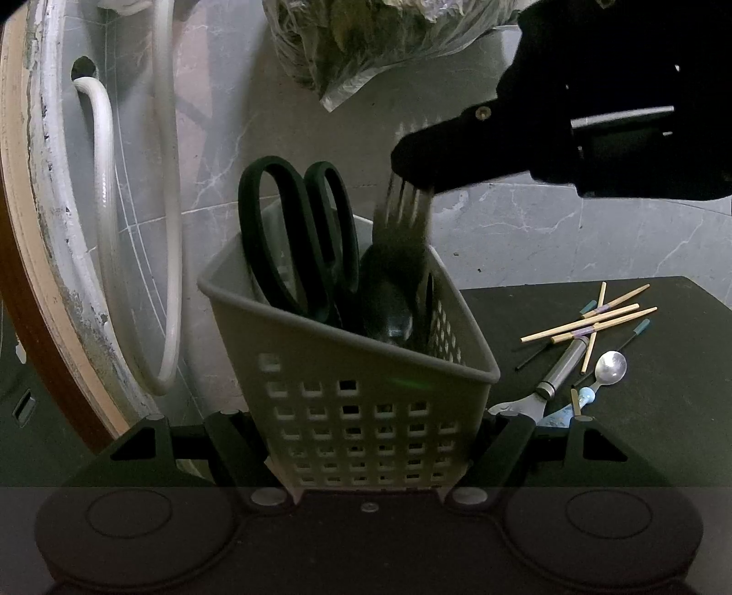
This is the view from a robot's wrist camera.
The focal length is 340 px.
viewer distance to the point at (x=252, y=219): 10.7 cm
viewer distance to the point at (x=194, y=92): 29.3 cm
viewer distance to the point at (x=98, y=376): 31.4 cm
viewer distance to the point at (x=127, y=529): 3.9 cm
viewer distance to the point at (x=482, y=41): 28.5 cm
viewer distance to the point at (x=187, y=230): 37.9 cm
